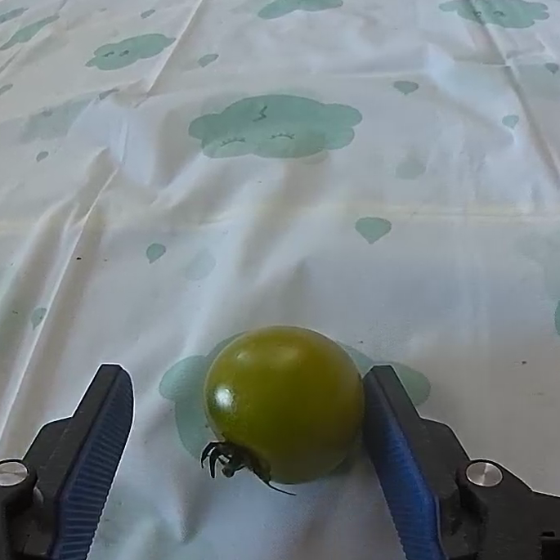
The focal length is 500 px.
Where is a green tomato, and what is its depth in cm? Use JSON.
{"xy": [284, 390], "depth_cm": 10.0}
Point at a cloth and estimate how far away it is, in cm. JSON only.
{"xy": [525, 158], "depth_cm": 16.6}
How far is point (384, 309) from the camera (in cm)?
14.2
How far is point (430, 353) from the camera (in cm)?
12.9
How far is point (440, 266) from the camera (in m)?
0.146
